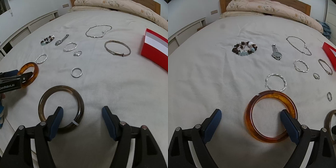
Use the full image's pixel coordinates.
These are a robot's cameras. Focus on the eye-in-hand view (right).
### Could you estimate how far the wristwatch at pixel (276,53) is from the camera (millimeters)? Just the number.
188

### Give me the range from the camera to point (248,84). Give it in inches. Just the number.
5.3

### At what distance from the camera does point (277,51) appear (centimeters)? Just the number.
19.6

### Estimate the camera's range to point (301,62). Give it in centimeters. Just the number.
17.2

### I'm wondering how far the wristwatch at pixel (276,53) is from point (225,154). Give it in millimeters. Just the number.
231

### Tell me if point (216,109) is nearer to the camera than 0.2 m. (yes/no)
Yes.

